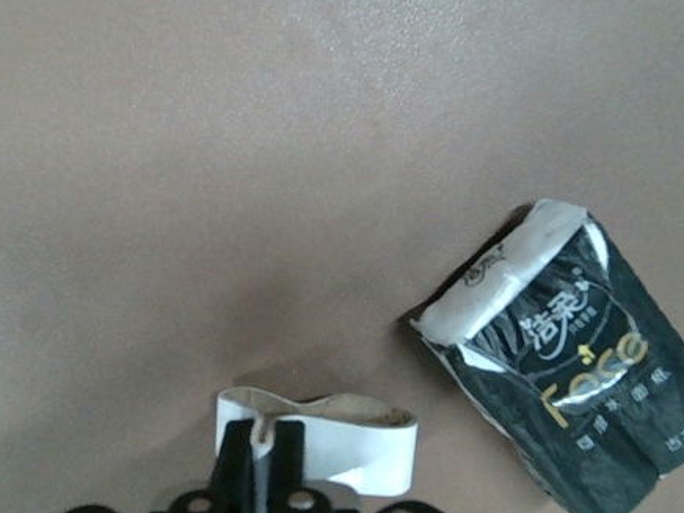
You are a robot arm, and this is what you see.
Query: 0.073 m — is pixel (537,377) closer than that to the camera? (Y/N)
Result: N
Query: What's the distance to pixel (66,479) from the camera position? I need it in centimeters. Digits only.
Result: 17.0
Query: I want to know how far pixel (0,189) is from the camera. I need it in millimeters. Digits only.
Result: 154
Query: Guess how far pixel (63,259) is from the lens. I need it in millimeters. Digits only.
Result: 160
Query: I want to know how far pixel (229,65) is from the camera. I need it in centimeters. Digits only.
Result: 15.7
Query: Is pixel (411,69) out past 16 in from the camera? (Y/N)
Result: N
